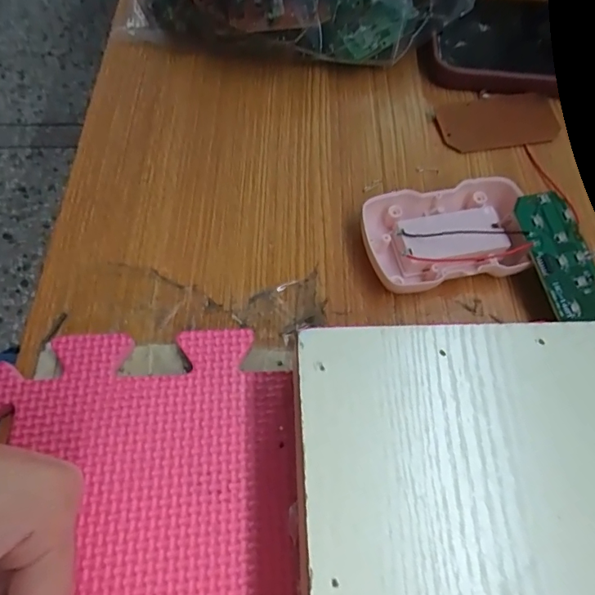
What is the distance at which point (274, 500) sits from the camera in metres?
0.18

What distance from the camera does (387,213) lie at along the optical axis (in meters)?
0.25

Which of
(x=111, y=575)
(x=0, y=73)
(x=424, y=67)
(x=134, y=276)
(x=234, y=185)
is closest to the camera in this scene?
(x=111, y=575)

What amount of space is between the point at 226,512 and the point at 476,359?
0.11 metres

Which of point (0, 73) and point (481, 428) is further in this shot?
point (0, 73)

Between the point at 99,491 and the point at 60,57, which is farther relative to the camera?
the point at 60,57

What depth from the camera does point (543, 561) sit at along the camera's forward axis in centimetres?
14.1

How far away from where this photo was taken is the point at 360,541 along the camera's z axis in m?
0.14

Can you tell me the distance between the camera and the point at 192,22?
0.963 ft

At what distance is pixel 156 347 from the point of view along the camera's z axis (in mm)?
219

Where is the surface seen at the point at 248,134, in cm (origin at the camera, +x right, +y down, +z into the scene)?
(-2.9, -9.8, 27.9)

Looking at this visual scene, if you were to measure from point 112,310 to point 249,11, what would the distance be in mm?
198

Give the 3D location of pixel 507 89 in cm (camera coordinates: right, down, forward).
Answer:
(13.5, -13.4, 29.9)

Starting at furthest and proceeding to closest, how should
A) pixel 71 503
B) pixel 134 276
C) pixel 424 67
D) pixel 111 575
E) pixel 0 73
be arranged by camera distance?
1. pixel 0 73
2. pixel 424 67
3. pixel 134 276
4. pixel 111 575
5. pixel 71 503

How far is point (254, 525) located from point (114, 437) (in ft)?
0.22

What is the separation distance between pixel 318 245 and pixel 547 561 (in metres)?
0.17

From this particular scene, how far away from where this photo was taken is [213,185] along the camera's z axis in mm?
262

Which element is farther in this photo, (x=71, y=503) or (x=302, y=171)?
(x=302, y=171)

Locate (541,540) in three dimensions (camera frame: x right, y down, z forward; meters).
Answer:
(0.076, 0.075, 0.143)

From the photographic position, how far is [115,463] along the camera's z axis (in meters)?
0.19

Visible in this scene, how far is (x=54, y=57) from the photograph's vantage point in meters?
1.36

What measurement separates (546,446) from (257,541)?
0.11 metres

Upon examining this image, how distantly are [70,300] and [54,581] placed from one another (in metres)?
0.13
